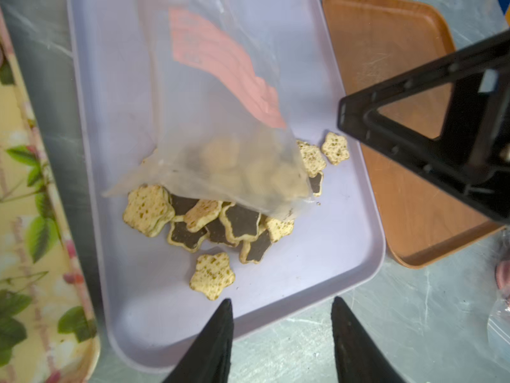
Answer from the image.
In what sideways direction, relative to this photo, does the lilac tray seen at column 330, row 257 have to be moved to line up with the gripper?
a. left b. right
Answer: a.
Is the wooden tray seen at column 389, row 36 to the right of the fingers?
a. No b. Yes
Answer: b.
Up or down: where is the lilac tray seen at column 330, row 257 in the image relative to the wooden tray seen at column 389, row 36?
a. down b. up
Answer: a.
